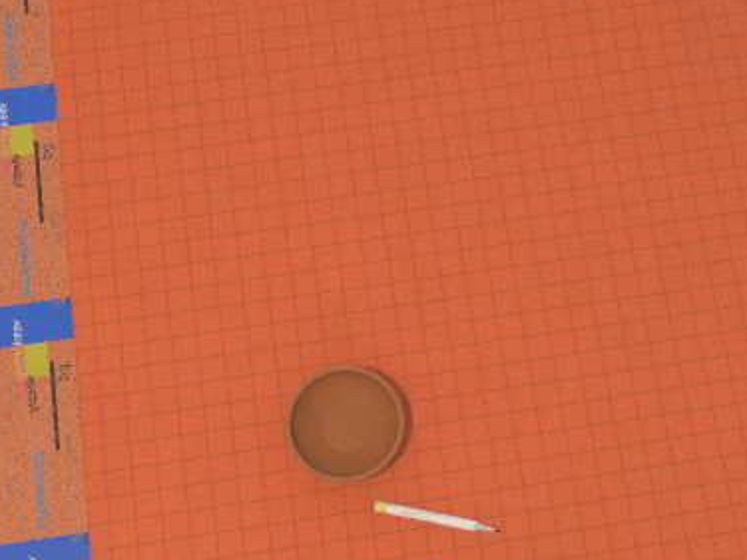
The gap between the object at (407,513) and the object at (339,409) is 2cm.
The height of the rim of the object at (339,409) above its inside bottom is 2cm.
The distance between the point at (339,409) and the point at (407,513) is 9cm.
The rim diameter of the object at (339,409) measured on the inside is 8cm.
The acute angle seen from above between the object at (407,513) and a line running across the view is 13 deg.
